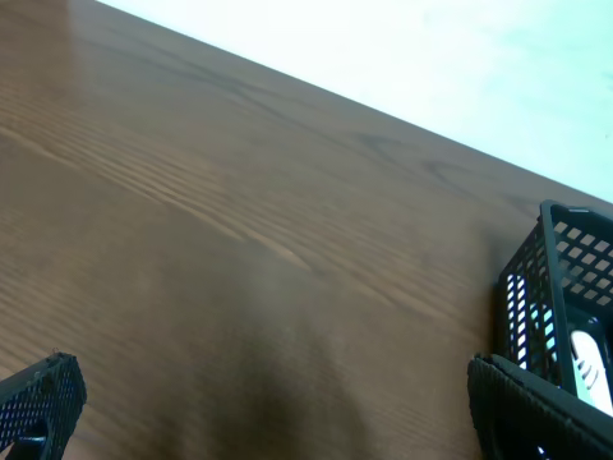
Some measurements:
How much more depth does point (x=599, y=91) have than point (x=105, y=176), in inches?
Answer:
Roughly 6.4 inches
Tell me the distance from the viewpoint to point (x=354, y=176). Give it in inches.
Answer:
Roughly 18.3 inches
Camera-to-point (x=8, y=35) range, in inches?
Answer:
Roughly 18.4 inches
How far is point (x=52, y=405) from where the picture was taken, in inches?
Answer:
Roughly 3.2 inches
